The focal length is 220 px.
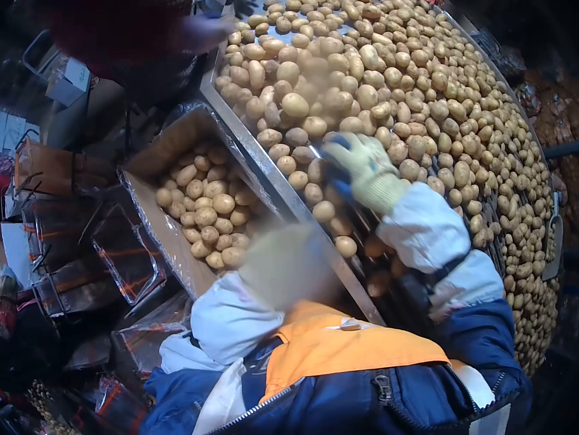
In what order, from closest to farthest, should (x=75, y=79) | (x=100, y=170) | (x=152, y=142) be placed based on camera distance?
(x=152, y=142)
(x=100, y=170)
(x=75, y=79)

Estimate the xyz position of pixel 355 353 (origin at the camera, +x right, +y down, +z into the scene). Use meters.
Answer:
(0.063, 0.123, 0.170)

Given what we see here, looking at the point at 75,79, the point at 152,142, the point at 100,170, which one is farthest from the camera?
the point at 75,79

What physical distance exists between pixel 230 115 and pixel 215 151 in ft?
0.52

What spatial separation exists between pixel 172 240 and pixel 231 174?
0.728 feet

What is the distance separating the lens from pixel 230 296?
0.953 ft

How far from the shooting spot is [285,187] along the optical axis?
1.269 ft

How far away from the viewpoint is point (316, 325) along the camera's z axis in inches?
12.29

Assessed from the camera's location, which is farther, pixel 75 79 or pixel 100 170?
pixel 75 79

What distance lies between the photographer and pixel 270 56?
0.41 m

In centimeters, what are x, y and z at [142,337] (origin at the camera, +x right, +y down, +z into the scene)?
(-56.6, 48.2, 63.7)

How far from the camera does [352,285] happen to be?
384 millimetres

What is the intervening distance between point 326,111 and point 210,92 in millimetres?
247

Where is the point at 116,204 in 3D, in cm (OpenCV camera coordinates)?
(-53.3, -3.7, 53.4)

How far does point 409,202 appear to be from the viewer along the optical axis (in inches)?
10.88

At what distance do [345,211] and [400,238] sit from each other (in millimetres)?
156

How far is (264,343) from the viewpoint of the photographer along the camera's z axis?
1.050 ft

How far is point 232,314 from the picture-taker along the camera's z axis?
0.27 meters

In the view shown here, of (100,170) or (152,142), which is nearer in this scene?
(152,142)

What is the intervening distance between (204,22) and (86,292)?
1.17 m

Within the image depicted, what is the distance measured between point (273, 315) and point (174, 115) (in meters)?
0.44

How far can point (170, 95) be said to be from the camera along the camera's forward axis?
0.63 metres
